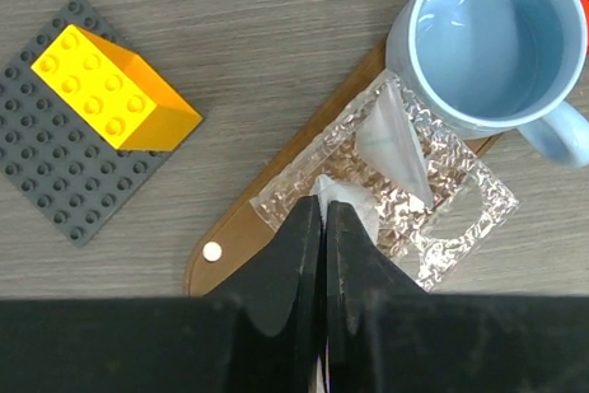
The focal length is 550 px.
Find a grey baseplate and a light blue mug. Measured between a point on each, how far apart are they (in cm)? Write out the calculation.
Grey baseplate: at (78, 177), depth ≈ 38.3 cm
Light blue mug: at (490, 32), depth ≈ 35.3 cm
Offset across the image ≈ 29.5 cm
Depth offset = 38.3 - 35.3 = 3.0 cm
Total distance = √(offset across the image² + depth offset²) = √(29.5² + 3.0²) = 29.7 cm
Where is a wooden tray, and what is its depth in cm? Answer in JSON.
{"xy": [242, 234], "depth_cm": 36.2}
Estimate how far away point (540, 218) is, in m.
0.384
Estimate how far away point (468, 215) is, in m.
0.283
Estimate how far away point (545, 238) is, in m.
0.384
